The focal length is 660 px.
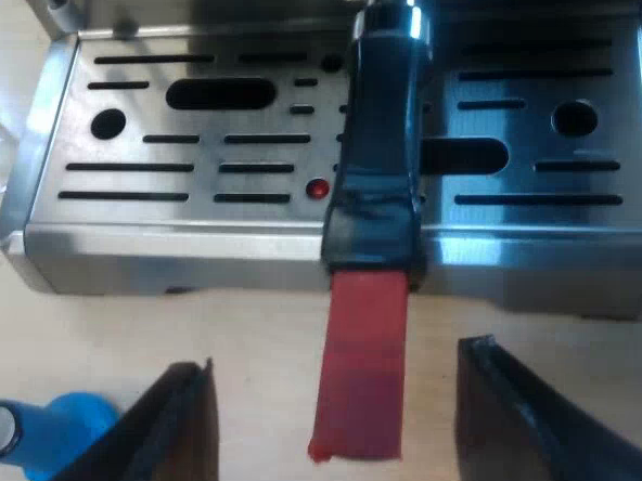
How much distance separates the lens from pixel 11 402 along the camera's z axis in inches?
10.77

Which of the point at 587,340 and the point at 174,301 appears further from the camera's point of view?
the point at 174,301

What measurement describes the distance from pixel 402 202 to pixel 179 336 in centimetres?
20.6

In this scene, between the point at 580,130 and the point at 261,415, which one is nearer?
the point at 580,130

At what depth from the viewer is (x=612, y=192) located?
273 millimetres

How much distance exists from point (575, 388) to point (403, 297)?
0.172 m

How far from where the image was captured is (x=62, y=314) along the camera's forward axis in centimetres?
36.1

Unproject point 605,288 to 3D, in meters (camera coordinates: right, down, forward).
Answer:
(0.119, 0.020, 0.278)

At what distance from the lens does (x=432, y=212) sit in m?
0.284

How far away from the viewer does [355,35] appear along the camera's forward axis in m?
0.202

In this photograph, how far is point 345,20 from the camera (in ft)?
1.077

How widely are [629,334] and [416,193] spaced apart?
0.185 metres

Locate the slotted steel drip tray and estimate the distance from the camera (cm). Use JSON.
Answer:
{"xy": [182, 140], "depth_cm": 32.5}

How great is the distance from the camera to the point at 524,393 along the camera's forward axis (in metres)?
0.092

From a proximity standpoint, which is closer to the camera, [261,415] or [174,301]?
[261,415]

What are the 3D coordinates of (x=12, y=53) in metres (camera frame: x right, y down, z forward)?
(-0.203, -0.123, 0.443)

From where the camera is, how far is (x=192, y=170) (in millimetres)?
316

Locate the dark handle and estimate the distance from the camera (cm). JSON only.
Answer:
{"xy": [377, 140], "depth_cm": 18.0}

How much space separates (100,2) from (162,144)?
0.081 metres
